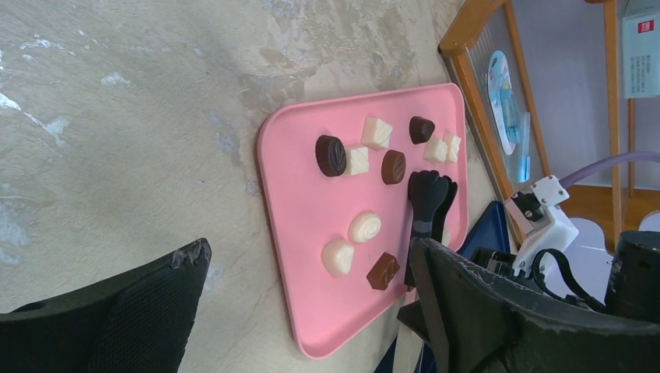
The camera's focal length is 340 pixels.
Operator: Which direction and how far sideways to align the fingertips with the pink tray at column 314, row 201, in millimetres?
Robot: 9 millimetres to the left
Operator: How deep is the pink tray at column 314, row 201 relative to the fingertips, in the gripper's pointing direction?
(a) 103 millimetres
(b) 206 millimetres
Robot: a
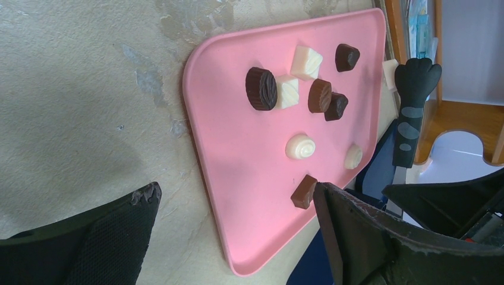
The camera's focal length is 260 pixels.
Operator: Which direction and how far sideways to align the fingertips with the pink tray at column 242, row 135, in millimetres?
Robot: 4 millimetres to the left
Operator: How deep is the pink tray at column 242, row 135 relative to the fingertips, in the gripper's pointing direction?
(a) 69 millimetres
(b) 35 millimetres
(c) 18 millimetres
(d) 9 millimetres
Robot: a
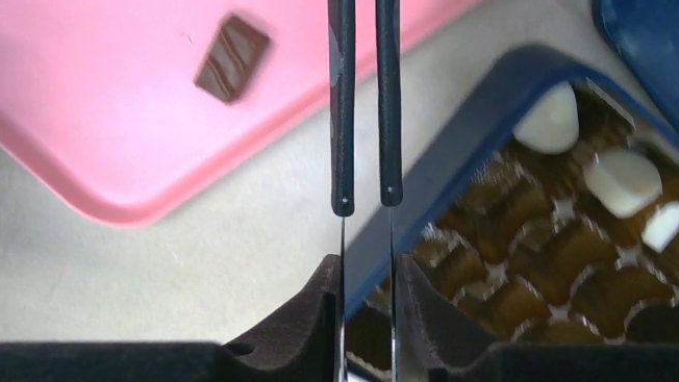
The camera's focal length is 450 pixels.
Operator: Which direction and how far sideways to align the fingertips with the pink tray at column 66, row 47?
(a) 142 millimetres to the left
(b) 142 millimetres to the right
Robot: a
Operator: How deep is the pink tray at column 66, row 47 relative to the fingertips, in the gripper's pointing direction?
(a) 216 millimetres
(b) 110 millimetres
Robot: b
